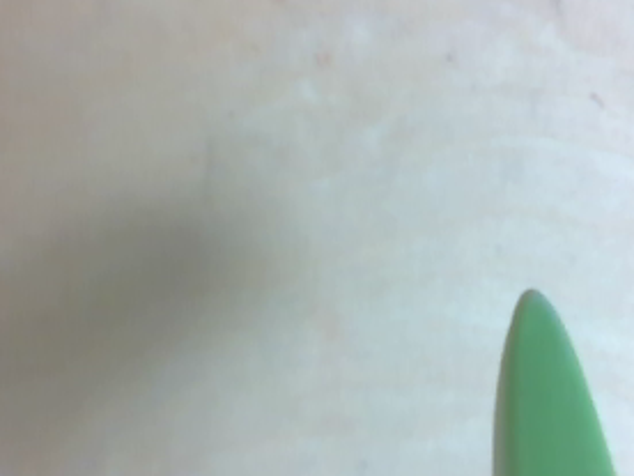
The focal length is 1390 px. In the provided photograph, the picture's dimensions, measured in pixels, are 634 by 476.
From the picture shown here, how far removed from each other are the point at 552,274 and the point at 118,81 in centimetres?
9.0

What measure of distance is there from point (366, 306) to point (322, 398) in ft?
0.063

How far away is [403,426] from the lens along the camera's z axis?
262 millimetres

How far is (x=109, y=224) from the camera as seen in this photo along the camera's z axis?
0.845 ft

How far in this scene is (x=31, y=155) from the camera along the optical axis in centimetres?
25.6

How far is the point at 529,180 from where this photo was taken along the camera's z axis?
0.269 m

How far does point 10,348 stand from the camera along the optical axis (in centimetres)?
25.4

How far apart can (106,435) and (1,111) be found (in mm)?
62

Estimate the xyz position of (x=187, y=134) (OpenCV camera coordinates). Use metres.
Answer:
(-0.024, -0.019, 0.260)

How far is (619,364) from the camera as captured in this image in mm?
270

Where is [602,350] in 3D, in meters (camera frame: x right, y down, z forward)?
(0.056, 0.022, 0.270)

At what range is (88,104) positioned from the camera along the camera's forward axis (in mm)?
258

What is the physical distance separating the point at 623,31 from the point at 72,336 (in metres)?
0.121

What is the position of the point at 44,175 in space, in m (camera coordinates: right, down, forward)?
(-0.050, -0.011, 0.256)

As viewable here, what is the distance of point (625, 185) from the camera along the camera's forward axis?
272 mm

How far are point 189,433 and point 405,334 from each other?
0.045 meters

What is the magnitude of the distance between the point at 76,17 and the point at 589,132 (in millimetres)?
99

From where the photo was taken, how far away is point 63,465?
9.97 inches
